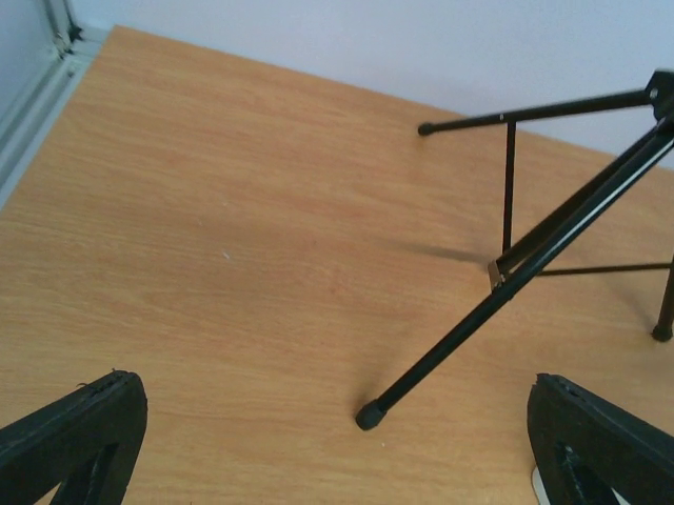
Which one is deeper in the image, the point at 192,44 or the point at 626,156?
The point at 192,44.
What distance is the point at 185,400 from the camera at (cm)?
32.5 centimetres.
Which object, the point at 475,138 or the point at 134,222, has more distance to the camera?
The point at 475,138.
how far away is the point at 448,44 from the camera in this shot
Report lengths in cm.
52.3 centimetres.
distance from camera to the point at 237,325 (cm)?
36.6 centimetres.
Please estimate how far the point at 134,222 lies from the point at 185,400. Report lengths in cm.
17.5 centimetres.
